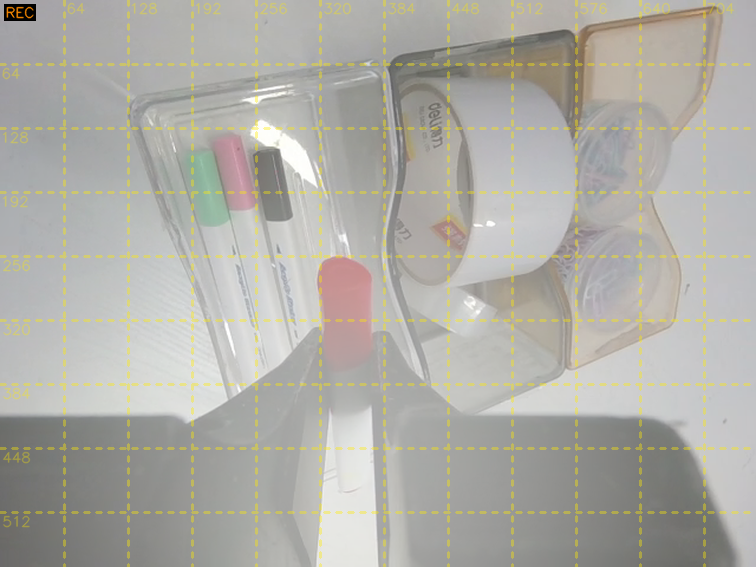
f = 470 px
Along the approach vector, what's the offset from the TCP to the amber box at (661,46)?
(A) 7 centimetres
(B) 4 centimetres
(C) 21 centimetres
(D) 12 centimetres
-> (D) 12 centimetres
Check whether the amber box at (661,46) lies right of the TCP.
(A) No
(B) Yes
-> (B) Yes
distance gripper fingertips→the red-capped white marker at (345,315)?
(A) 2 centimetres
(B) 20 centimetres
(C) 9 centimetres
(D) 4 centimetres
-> (D) 4 centimetres
